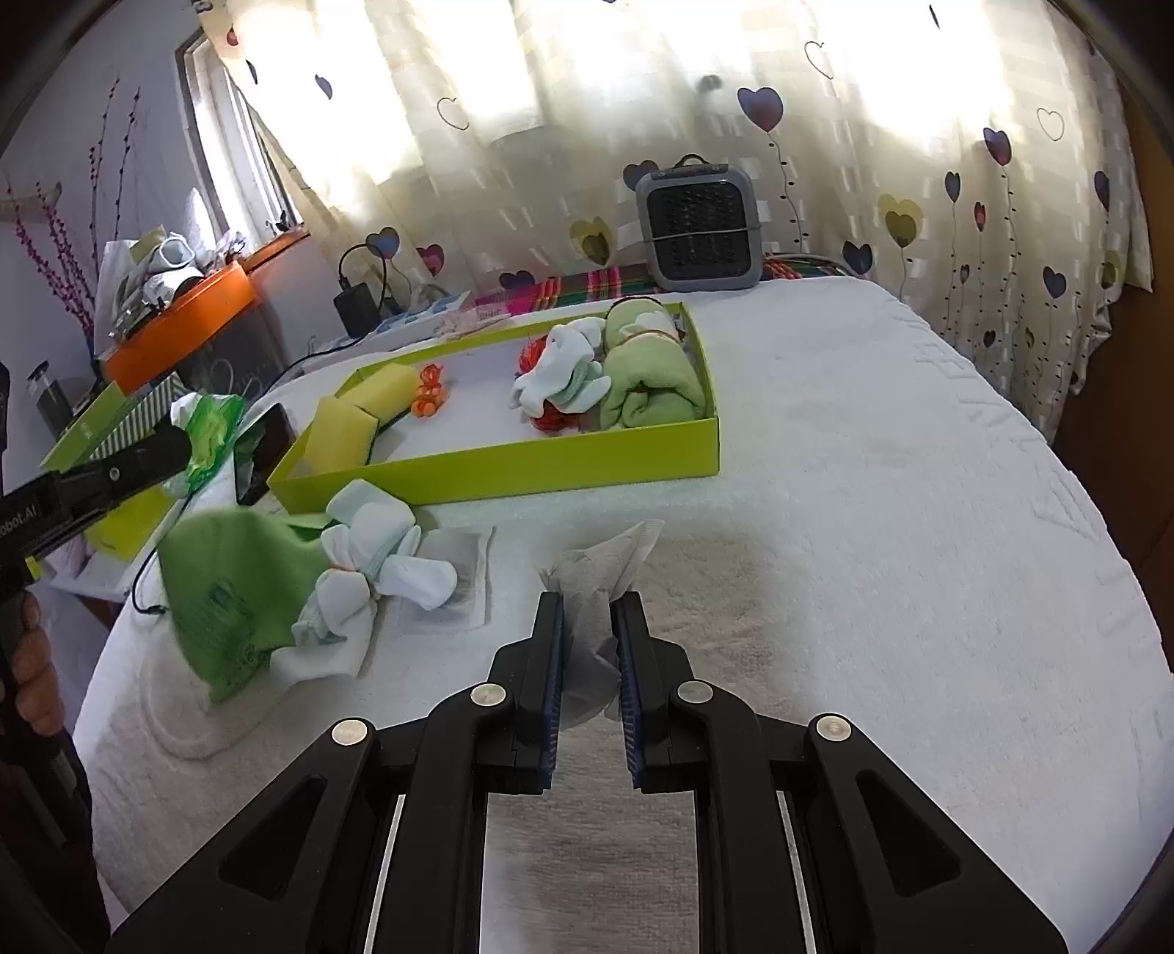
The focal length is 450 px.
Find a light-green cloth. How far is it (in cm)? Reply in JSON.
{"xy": [650, 369], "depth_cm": 20.9}
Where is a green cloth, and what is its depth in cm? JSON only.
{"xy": [242, 571], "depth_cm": 16.5}
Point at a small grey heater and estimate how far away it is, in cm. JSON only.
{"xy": [698, 213], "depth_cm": 36.3}
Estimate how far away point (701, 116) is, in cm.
38.4
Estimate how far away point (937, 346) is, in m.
0.259
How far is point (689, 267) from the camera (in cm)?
39.9
